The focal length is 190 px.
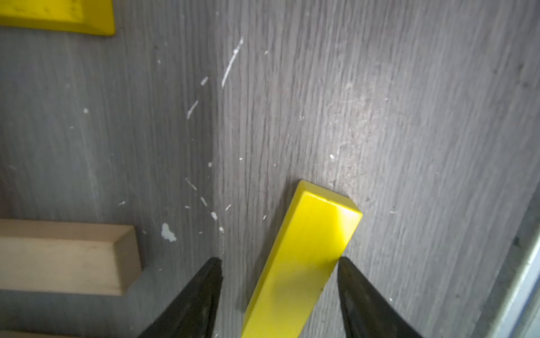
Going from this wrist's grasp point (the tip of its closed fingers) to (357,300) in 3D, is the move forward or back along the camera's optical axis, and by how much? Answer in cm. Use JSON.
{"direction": "back", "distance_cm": 2.3}

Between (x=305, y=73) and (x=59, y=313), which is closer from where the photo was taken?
(x=305, y=73)

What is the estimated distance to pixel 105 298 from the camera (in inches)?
4.47

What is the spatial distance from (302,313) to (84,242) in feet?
0.365

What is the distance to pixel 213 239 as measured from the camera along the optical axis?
0.342 ft

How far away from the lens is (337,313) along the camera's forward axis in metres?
0.116

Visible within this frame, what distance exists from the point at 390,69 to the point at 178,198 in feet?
0.384

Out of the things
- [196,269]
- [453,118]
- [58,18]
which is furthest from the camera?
[196,269]

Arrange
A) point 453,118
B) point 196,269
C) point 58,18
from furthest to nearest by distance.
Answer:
point 196,269, point 453,118, point 58,18

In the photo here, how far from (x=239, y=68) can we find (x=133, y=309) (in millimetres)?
146

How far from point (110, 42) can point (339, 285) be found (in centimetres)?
14.8

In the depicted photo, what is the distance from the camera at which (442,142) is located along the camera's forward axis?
91 mm

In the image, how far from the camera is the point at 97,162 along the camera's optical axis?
0.094 m

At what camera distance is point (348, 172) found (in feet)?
0.312

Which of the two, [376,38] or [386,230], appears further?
[386,230]

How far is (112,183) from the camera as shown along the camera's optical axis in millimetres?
97

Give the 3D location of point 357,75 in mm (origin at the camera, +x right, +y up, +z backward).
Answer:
(37, 37, -84)

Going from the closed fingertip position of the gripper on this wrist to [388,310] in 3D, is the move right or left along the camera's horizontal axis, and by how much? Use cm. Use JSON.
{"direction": "right", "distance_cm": 3.8}

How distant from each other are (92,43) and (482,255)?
0.725 feet

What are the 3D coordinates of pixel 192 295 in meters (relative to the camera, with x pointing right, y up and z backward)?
(-0.030, -0.046, -0.069)

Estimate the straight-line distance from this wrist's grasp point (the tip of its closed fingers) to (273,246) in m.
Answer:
0.010

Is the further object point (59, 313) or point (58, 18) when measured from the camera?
point (59, 313)

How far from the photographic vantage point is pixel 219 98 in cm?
8.7

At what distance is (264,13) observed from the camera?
79 mm

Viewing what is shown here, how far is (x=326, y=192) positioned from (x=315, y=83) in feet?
0.157

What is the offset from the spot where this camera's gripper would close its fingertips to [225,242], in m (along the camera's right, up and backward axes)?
(-0.028, 0.009, -0.009)

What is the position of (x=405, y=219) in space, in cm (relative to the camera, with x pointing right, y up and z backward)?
(7.0, -2.8, -10.1)
